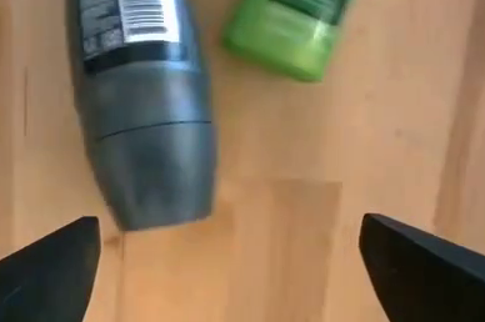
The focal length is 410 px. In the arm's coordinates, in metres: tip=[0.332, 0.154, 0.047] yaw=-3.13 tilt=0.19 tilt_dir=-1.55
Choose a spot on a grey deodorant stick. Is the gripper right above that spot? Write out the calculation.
Grey deodorant stick: pixel (138, 79)
Spot straight below the gripper: (228, 192)
Error right in the picture ≈ -0.030 m
Error up in the picture ≈ 0.042 m
Picture right, in the arm's axes = (cos(yaw), sin(yaw)) = (cos(-3.13), sin(-3.13)) = (-1.000, -0.012)
Picture up, in the arm's axes = (-sin(yaw), cos(yaw)) = (0.012, -1.000)
Move = error right * picture right + error up * picture up = -0.030 * (-1.000, -0.012) + 0.042 * (0.012, -1.000) = (0.031, -0.042) m
New position = tip + move = (0.332, 0.154) + (0.031, -0.042) = (0.363, 0.112) m
Distance to move = sqrt(0.031^2 + (-0.042)^2) = 0.052 m
Lined up (within 0.02 m)? 0.052 >= 0.02, so no
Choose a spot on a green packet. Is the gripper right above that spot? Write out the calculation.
Green packet: pixel (296, 1)
Spot straight below the gripper: (228, 192)
Error right in the picture ≈ 0.020 m
Error up in the picture ≈ 0.069 m
Picture right, in the arm's axes = (cos(yaw), sin(yaw)) = (cos(-3.13), sin(-3.13)) = (-1.000, -0.012)
Picture up, in the arm's axes = (-sin(yaw), cos(yaw)) = (0.012, -1.000)
Move = error right * picture right + error up * picture up = 0.020 * (-1.000, -0.012) + 0.069 * (0.012, -1.000) = (-0.019, -0.069) m
New position = tip + move = (0.332, 0.154) + (-0.019, -0.069) = (0.313, 0.085) m
Distance to move = sqrt((-0.019)^2 + (-0.069)^2) = 0.072 m
Lined up (within 0.02 m)? 0.072 >= 0.02, so no
